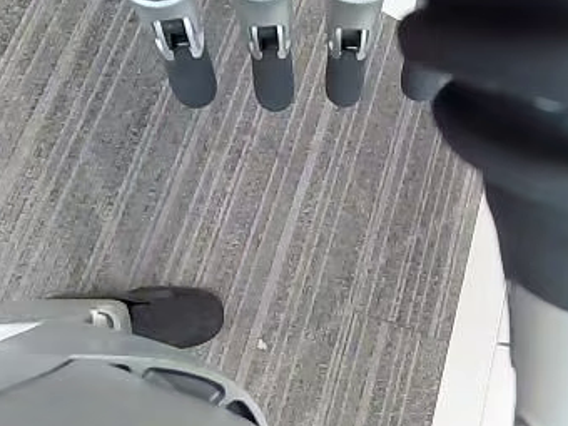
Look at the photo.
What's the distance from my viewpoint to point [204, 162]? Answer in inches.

Approximately 24.1 inches.

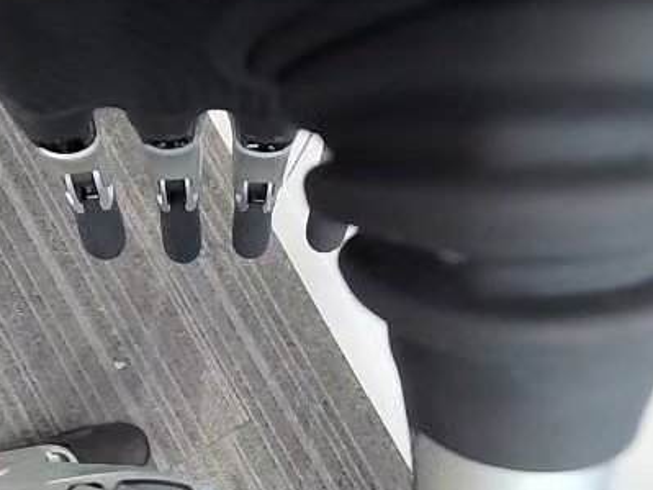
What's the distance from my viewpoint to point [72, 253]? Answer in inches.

Approximately 22.0 inches.

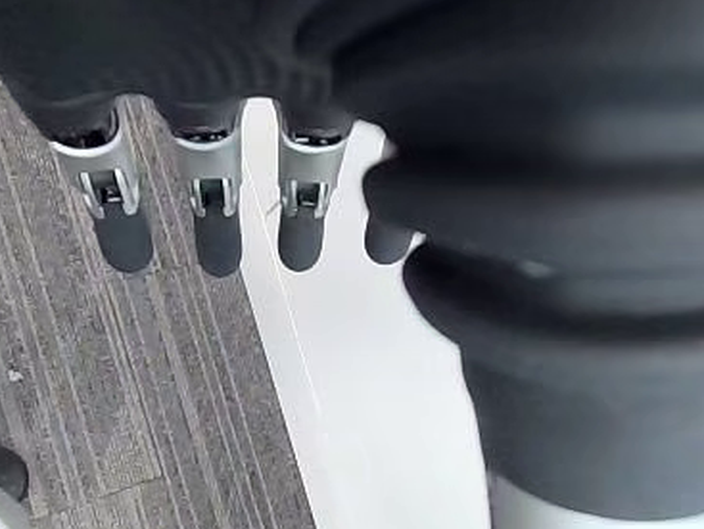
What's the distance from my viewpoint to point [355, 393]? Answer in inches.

Approximately 19.4 inches.

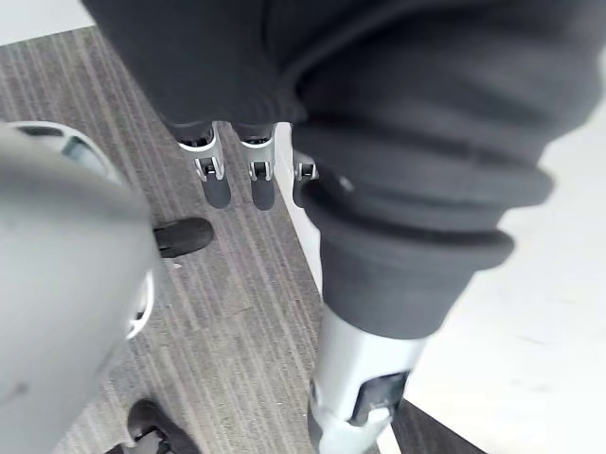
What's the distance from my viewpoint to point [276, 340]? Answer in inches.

Approximately 24.9 inches.

